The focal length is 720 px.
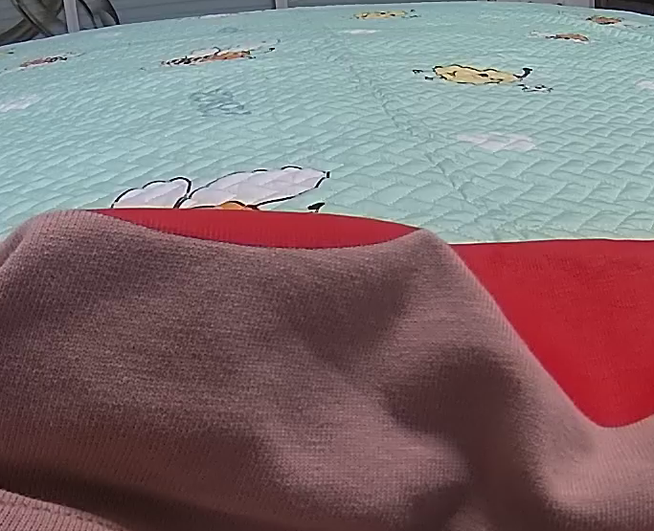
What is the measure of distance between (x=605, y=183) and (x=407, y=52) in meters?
0.475

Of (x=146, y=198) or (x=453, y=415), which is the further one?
(x=146, y=198)

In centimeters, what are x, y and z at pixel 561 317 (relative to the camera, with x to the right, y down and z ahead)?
(5.6, 1.0, 16.3)

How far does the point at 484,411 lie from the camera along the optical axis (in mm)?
139

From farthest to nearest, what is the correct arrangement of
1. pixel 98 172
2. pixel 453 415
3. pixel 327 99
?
pixel 327 99, pixel 98 172, pixel 453 415

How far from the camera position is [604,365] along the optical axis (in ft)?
0.507

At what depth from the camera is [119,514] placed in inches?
4.75

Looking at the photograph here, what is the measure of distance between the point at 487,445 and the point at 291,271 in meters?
0.052

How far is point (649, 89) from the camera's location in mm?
676

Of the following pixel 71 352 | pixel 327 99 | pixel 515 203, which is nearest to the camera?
pixel 71 352

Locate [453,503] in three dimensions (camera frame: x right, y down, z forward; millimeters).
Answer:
(26, 46, 135)

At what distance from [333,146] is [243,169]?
69 millimetres

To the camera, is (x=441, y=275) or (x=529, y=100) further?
(x=529, y=100)

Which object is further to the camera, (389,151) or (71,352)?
(389,151)

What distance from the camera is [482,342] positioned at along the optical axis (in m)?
0.143

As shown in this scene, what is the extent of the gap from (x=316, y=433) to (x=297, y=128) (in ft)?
1.288

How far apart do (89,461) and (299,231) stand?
2.43 inches

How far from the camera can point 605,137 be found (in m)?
0.496

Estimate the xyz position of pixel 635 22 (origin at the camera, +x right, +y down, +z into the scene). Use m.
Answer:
(0.636, -0.502, 1.290)

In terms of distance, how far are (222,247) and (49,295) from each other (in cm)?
3.3

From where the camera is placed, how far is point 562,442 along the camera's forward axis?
0.451ft

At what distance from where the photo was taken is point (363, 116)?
1.746ft

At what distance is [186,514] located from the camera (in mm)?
125
